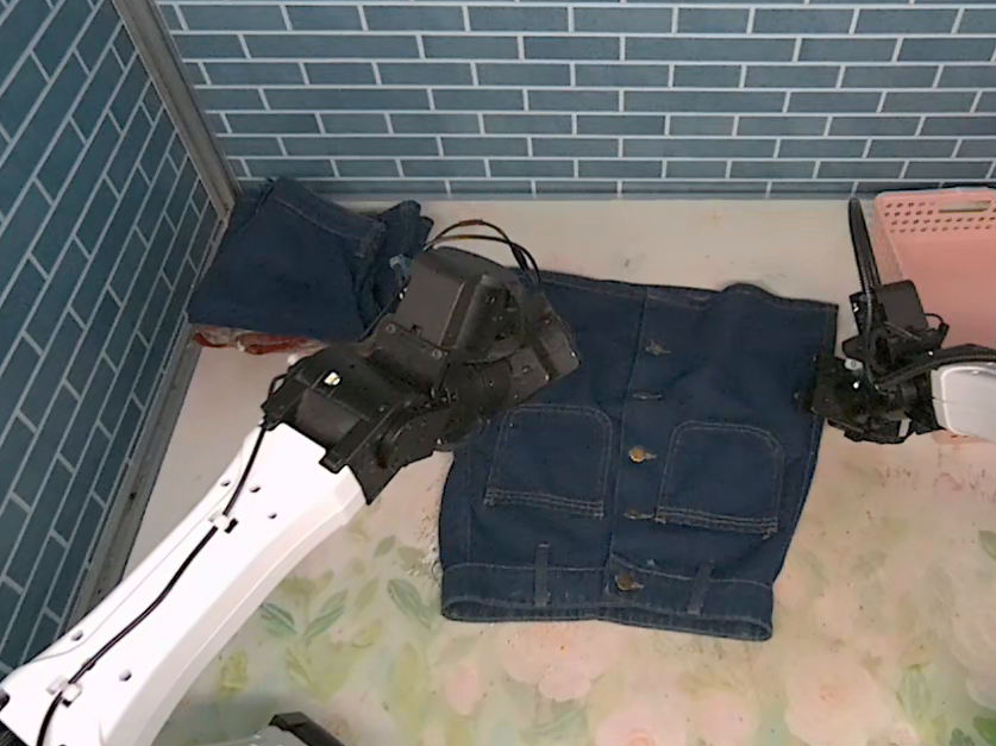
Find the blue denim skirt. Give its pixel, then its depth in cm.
(292, 262), 106.0 cm
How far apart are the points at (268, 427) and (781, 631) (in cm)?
57.8
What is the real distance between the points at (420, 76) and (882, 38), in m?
0.582
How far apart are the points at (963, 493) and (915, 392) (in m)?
0.290
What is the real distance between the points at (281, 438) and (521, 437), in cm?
51.5
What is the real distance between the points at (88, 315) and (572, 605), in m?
0.605
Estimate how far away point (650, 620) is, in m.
0.864
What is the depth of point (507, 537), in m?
0.911
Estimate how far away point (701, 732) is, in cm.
80.4
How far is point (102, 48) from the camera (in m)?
0.989
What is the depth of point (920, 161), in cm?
123.6
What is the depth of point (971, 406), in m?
0.686
